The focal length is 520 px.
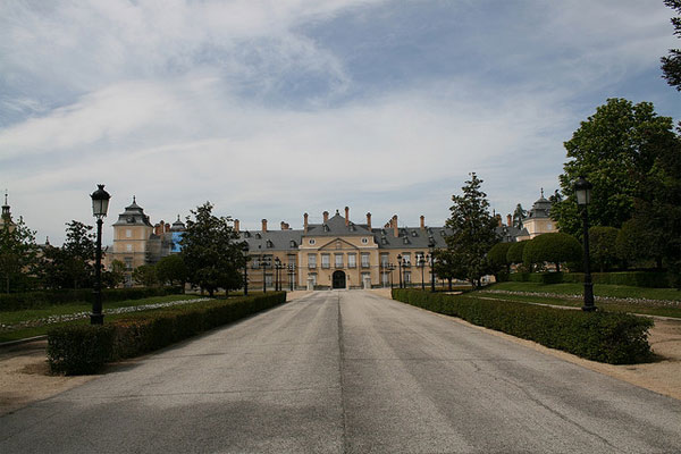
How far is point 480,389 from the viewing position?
7730mm

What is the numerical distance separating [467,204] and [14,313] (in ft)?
98.6

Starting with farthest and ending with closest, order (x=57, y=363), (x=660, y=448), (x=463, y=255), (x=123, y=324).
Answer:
(x=463, y=255) > (x=123, y=324) > (x=57, y=363) > (x=660, y=448)

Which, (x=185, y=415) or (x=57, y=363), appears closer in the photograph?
(x=185, y=415)

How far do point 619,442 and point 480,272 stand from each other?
3521 centimetres

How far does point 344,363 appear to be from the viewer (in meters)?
10.2

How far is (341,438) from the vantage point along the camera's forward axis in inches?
212

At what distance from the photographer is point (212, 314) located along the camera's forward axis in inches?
749

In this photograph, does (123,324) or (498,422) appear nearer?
(498,422)

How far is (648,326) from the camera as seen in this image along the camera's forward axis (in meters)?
10.0

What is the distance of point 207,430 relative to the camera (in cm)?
578

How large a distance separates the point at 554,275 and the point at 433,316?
1912 centimetres

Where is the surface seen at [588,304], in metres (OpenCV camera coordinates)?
(5.56, 1.74, 11.71)

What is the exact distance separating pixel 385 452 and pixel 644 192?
25.3 metres

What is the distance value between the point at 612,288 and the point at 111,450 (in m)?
30.0

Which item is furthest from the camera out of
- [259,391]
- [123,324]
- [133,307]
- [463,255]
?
[463,255]

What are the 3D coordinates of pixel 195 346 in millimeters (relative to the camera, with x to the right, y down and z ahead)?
(-3783, 3130, 13648)

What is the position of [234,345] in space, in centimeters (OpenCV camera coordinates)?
(-275, 307, 1353)

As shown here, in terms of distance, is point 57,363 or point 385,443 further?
point 57,363

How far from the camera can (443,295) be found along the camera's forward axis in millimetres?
24438

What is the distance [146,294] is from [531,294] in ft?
97.1

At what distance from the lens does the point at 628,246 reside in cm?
2934

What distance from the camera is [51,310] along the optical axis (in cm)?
2581
